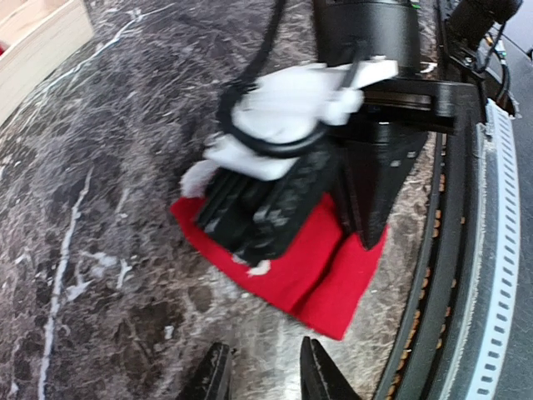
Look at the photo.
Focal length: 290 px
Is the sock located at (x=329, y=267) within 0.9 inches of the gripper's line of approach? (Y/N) N.
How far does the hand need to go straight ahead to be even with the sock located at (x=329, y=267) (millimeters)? 75 millimeters.
